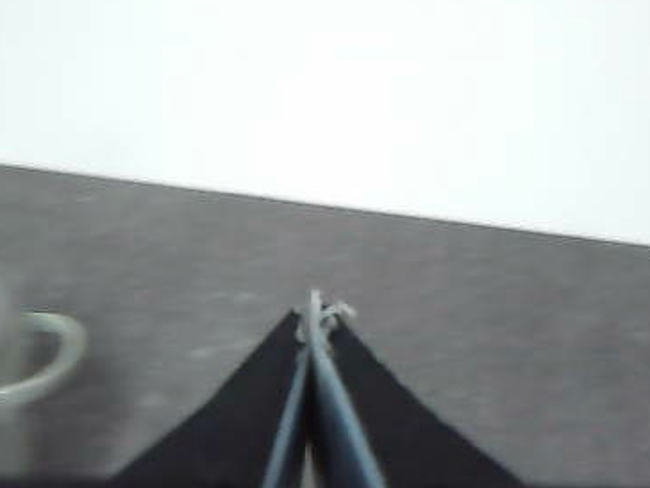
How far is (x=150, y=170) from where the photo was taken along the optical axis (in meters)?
0.89

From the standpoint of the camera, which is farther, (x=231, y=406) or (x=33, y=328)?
(x=33, y=328)

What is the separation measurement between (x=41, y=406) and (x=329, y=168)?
1.275ft

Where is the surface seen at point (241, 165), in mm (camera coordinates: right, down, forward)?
(-90, -85, 865)

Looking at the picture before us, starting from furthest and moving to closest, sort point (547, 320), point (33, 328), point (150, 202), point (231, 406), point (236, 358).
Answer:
point (150, 202) → point (547, 320) → point (236, 358) → point (33, 328) → point (231, 406)

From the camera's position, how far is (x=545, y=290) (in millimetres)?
772

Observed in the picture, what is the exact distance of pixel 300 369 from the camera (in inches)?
4.31

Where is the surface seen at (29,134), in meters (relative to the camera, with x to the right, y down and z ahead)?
(-0.325, -0.120, 0.879)

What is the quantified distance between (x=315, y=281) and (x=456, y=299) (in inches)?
5.15

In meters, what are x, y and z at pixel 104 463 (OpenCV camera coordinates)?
(-0.147, 0.145, 0.551)

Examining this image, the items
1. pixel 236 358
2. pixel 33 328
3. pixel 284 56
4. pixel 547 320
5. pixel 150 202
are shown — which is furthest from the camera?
pixel 150 202

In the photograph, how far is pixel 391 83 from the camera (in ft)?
2.61

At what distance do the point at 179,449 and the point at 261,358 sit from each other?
0.98 inches

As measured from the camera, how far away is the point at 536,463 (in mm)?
584

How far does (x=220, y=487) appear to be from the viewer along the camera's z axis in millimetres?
63

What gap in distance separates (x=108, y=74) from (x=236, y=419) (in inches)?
31.14

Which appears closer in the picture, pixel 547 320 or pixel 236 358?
pixel 236 358

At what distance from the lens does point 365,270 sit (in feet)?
2.54

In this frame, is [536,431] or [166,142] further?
[166,142]

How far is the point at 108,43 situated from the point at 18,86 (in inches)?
4.61

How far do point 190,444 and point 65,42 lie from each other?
2.636ft

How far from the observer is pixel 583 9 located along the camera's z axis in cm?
73.5

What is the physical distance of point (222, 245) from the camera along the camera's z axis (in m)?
0.79
